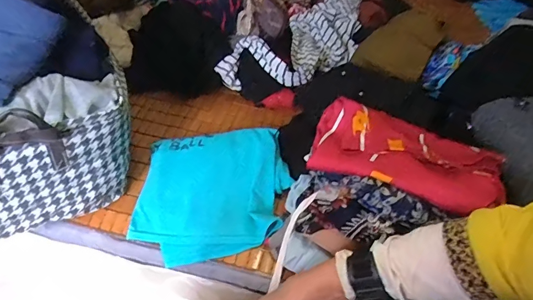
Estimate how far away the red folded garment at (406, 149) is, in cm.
57.1
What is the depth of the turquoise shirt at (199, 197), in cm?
69.2
